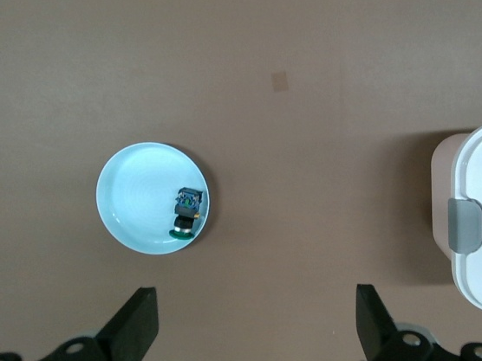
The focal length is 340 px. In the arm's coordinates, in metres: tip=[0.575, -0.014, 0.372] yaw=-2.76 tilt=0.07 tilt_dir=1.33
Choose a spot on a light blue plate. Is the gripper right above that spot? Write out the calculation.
Light blue plate: pixel (141, 178)
Spot straight below the gripper: (284, 168)
Error right in the image: about -0.235 m
Error up in the image: about -0.014 m
Image right, in the arm's axes = (cos(yaw), sin(yaw)) = (cos(-2.76), sin(-2.76)) = (-0.928, -0.372)
Image up, in the arm's axes = (-sin(yaw), cos(yaw)) = (0.372, -0.928)
Move = error right * image right + error up * image up = -0.235 * (-0.928, -0.372) + (-0.014) * (0.372, -0.928) = (0.213, 0.100) m
New position = tip + move = (0.575, -0.014) + (0.213, 0.100) = (0.788, 0.086) m
Length of the move = sqrt(0.213^2 + 0.100^2) = 0.235 m
Lined up (within 0.02 m)? 0.235 >= 0.02, so no
